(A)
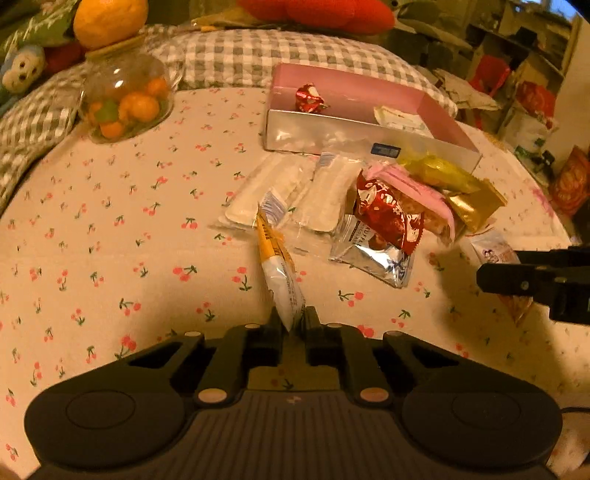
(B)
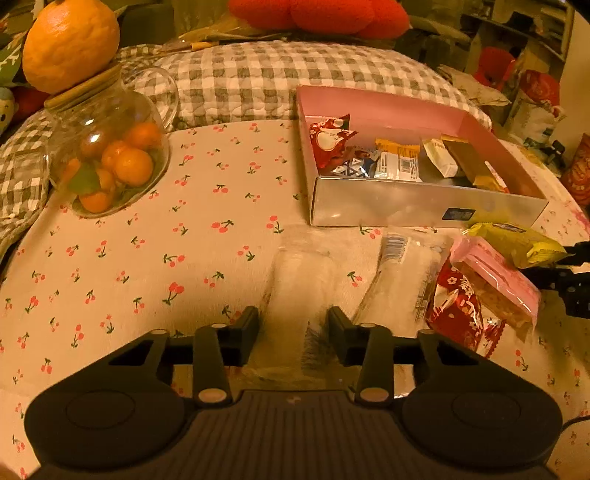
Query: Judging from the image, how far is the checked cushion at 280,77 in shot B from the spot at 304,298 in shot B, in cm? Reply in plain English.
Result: Somewhere around 28.9 cm.
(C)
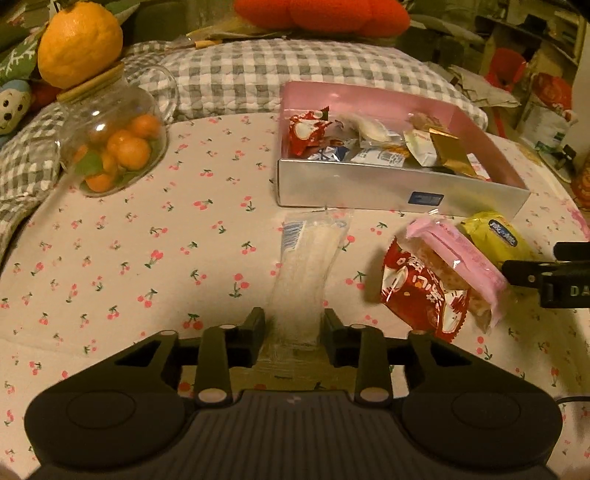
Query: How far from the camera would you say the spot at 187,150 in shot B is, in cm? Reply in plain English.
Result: About 28.2 cm from the camera.
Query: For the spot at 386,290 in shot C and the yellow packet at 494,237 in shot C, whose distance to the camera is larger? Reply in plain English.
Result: That would be the yellow packet at 494,237 in shot C.
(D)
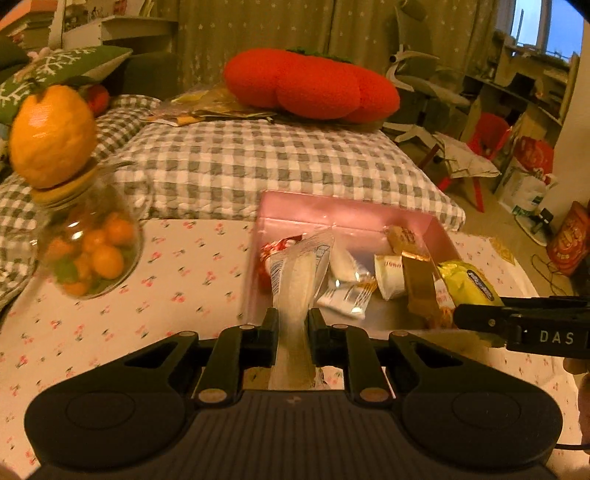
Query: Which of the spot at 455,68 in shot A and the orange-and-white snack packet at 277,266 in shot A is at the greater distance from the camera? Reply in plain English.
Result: The spot at 455,68 in shot A, it's more distant.
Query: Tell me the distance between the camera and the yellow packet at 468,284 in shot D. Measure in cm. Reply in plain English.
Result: 17.9 cm.
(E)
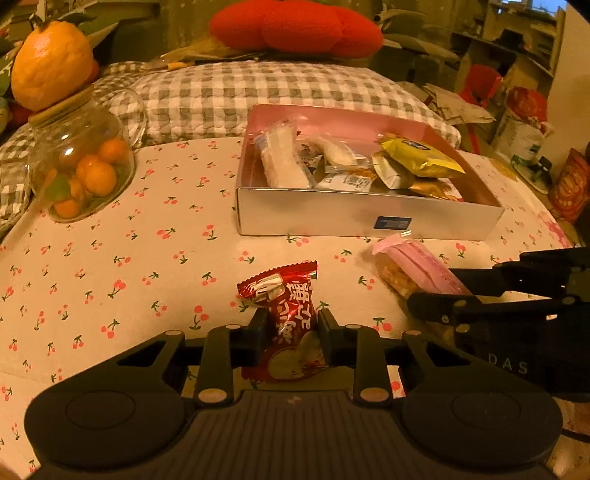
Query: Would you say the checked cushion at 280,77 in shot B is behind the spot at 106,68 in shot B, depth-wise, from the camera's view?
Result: Yes
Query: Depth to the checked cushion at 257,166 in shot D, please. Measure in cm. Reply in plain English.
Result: Approximately 36.4 cm.
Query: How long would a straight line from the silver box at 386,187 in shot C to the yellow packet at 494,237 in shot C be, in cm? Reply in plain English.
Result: It's about 10.7 cm.
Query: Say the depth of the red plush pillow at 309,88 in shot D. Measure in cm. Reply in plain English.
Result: It's about 39.2 cm away.
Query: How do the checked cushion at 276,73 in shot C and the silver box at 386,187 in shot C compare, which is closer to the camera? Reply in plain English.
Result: Looks like the silver box.
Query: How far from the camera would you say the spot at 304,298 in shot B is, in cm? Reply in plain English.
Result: That's 16.3 cm.
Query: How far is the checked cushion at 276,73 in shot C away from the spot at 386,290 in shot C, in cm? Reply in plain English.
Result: Looks like 32.5 cm.
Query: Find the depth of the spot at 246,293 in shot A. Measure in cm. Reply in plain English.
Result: It's about 18.0 cm away.
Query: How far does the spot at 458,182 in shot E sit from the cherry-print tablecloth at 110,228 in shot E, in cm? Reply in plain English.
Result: They're about 39.3 cm apart.
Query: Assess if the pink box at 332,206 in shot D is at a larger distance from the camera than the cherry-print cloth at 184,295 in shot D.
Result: Yes
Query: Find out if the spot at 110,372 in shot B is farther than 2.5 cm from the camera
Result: Yes
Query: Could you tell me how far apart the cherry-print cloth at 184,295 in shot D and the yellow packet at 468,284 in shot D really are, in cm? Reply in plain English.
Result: Roughly 27.0 cm.
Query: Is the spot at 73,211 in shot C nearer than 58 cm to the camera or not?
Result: Yes
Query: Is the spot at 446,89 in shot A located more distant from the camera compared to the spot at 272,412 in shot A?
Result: Yes
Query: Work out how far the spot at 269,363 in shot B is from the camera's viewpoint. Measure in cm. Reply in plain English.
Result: Looks like 14.3 cm.
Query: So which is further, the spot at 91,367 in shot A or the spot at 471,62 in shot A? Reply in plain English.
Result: The spot at 471,62 in shot A is deeper.
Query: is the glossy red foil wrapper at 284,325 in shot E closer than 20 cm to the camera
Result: Yes
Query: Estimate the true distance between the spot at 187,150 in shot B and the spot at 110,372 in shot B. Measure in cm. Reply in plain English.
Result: About 27.6 cm apart.
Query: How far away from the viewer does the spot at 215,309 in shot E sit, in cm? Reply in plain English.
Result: That's 18.2 cm.
